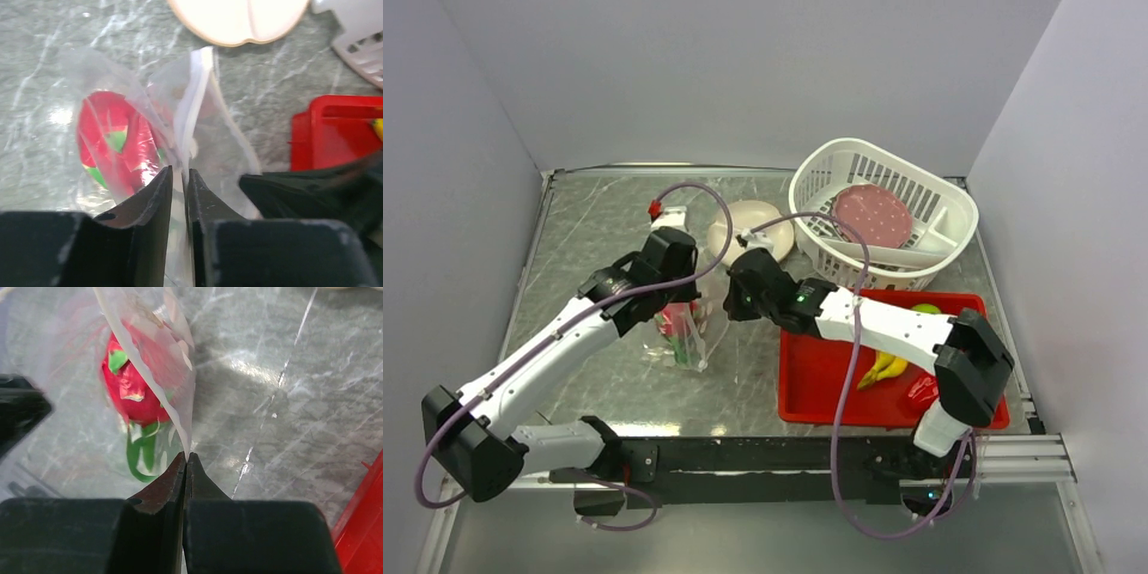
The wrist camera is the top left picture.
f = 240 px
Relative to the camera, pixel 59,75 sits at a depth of 0.319 metres.
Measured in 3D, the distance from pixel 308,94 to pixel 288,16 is 0.119 metres.
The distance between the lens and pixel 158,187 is 0.107 metres.
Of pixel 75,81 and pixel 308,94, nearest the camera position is pixel 75,81.
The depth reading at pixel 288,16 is 0.336 metres.
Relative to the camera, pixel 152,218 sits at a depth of 0.076 metres.
